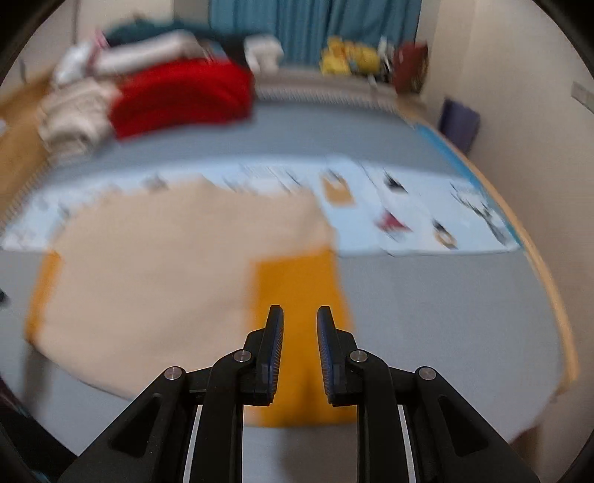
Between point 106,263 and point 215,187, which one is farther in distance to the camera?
point 215,187

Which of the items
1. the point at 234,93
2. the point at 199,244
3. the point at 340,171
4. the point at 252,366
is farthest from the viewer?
the point at 234,93

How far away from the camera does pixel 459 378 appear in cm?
23.9

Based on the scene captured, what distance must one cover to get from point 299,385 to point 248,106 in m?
0.844

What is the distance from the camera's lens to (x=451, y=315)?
30.9 centimetres

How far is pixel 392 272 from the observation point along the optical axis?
1.177 feet

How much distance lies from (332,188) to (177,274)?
36.1cm

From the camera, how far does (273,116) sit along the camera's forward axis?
818mm

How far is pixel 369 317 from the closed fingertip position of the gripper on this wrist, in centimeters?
21.1

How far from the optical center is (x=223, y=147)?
24.05 inches

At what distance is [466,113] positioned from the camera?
0.788m

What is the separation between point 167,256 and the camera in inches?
13.06

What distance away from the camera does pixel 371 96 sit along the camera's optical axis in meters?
1.038

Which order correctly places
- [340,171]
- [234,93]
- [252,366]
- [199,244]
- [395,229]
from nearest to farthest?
[252,366] → [199,244] → [395,229] → [340,171] → [234,93]

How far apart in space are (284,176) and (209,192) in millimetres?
176

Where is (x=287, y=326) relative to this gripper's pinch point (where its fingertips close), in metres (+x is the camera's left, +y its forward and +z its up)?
(0.014, 0.146, -0.056)

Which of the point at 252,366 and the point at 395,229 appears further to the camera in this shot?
the point at 395,229

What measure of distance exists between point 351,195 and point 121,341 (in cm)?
50.6

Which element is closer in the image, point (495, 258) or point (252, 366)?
point (252, 366)

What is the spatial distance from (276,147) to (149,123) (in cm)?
53.7

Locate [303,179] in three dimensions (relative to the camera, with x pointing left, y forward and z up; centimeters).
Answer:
(-1.1, 51.0, 16.7)

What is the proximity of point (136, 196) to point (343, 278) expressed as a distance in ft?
1.609

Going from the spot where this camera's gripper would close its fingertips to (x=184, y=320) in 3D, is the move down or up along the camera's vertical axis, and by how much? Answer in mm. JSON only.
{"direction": "down", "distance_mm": 55}

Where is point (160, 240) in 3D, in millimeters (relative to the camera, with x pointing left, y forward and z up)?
(243, 352, 20)

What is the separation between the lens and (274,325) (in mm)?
102

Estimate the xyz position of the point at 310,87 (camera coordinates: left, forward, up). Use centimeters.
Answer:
(-6.8, 101.7, 90.3)

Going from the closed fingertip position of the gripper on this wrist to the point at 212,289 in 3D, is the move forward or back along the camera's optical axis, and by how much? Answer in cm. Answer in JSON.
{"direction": "forward", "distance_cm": 17.3}
